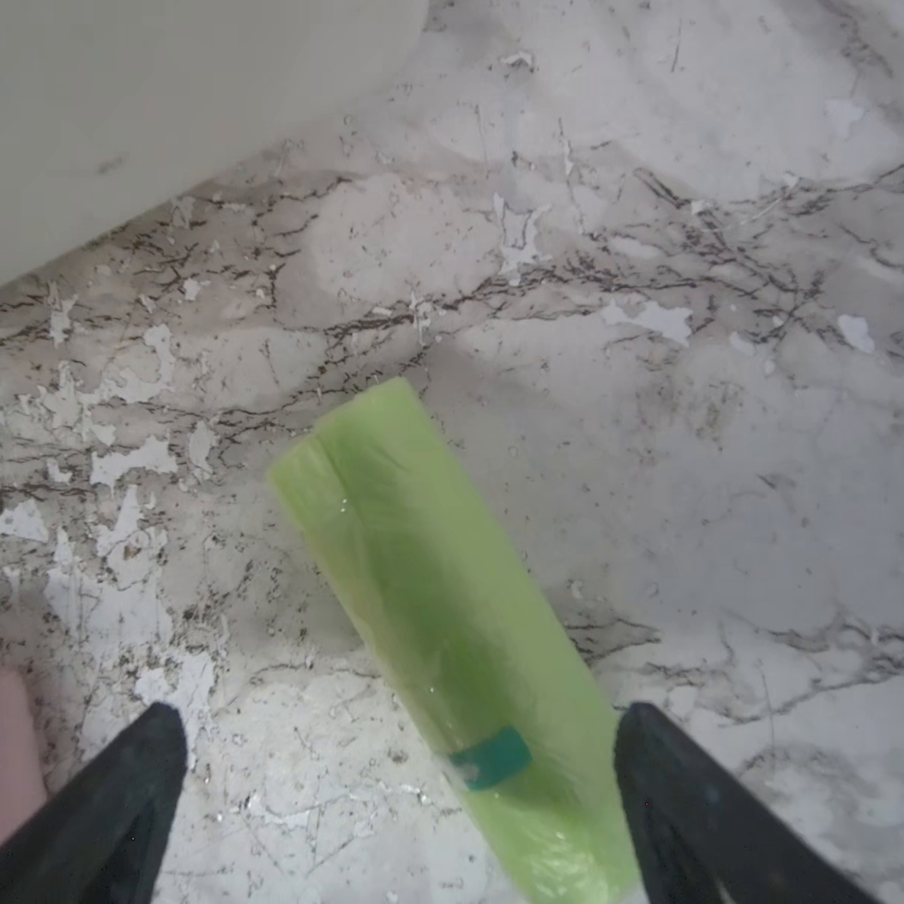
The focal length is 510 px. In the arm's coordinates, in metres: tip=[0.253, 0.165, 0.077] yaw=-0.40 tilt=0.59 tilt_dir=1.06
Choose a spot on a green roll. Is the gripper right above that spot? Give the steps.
Green roll: at (450, 613)
Going straight down, the gripper lands at: (378, 680)
Gap right in the picture ≈ 0.018 m
Gap up in the picture ≈ 0.016 m
Picture right, in the arm's axes = (cos(yaw), sin(yaw)) = (cos(-0.40), sin(-0.40)) = (0.921, -0.389)
Picture up, in the arm's axes = (-sin(yaw), cos(yaw)) = (0.389, 0.921)
Move = gap right × picture right + gap up × picture up = 0.018 × (0.921, -0.389) + 0.016 × (0.389, 0.921) = (0.023, 0.008) m
New position = tip + move = (0.253, 0.165) + (0.023, 0.008) = (0.276, 0.173) m
Length of the move = √(0.023² + 0.008²) = 0.024 m
Lined up (within 0.02 m)? 0.024 ≥ 0.02, so no
